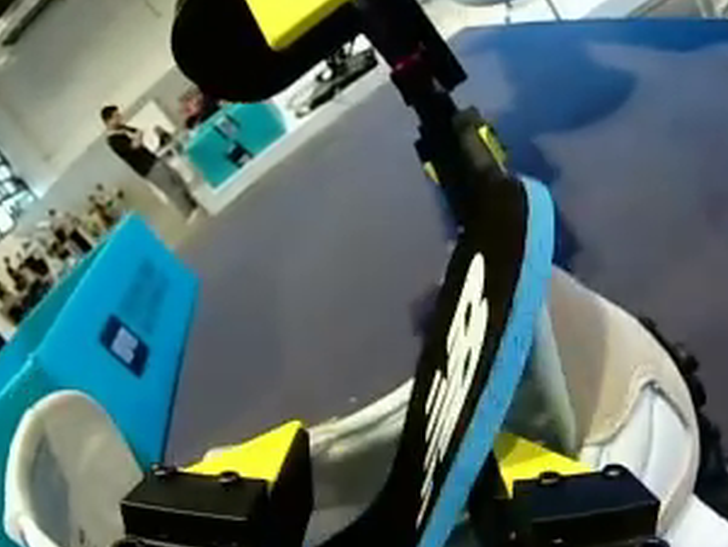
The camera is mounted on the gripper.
nearer the camera? the spot at <97, 42> or the spot at <697, 156>
spot at <697, 156>
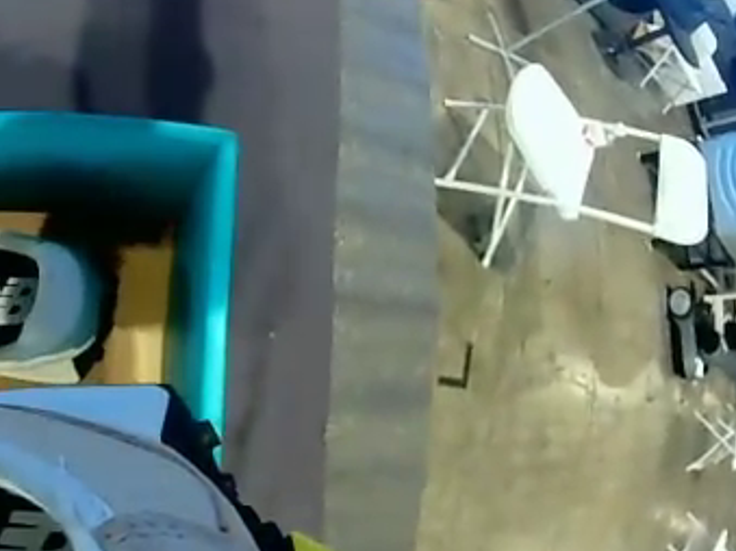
nearer the camera? the spot at <450, 235> or the spot at <183, 181>
spot at <183, 181>
